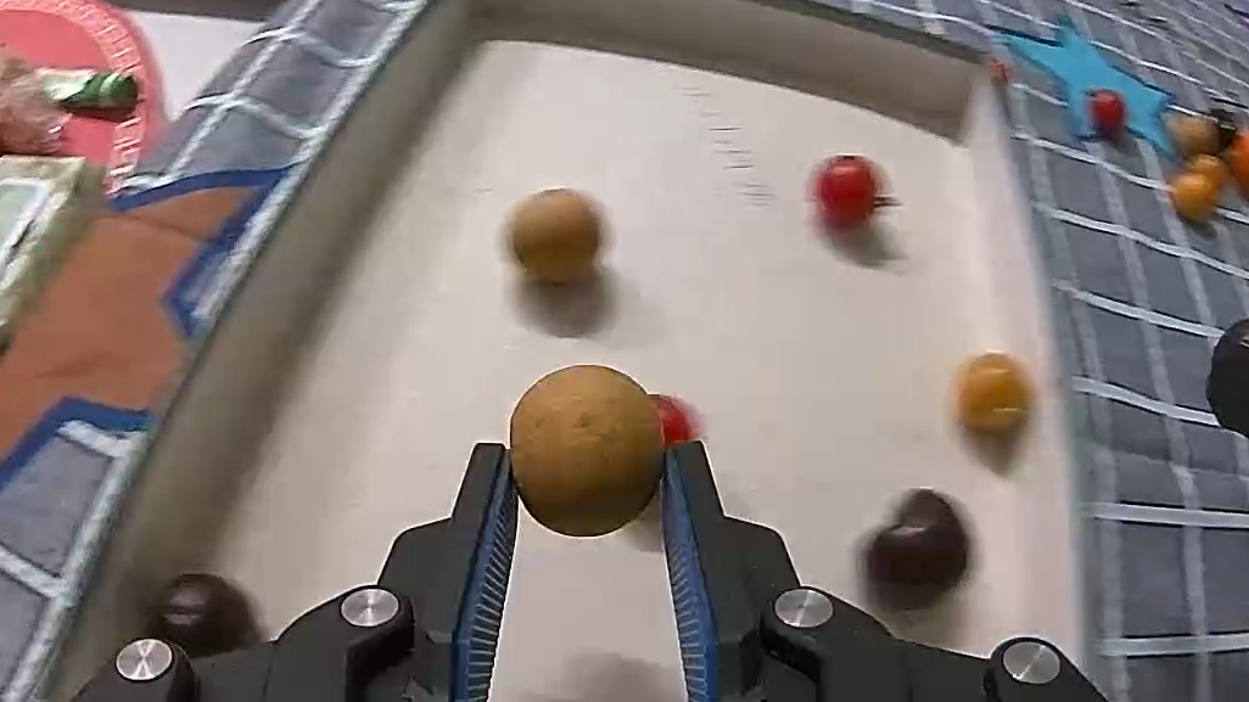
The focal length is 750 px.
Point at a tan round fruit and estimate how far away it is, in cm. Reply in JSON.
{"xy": [586, 448], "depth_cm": 10.8}
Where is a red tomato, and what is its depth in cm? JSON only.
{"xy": [847, 190], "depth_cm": 22.0}
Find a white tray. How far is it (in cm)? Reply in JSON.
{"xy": [705, 99], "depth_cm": 26.9}
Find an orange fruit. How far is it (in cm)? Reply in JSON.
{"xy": [993, 391], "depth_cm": 18.1}
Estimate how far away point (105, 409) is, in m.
0.171
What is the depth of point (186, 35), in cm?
115.5
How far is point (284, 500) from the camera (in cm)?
16.3
